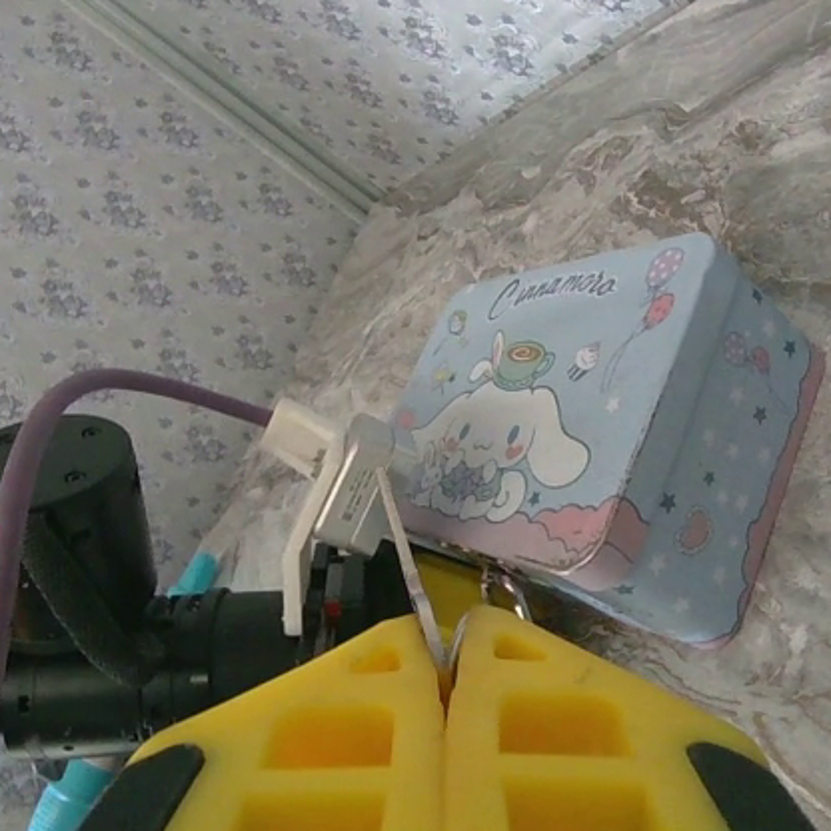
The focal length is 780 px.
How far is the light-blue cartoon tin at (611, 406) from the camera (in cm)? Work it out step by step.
Real size ≈ 13.0 cm
Edge pixels: (543, 580), (678, 238)
Apparent size = √((678 - 543)² + (580 - 238)²) = 368 px
Depth = focal length × real size / apparent size = 780 × 13.0 / 368 = 27.6 cm
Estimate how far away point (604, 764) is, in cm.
6.1
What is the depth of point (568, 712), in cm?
7.2
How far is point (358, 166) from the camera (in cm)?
93.5
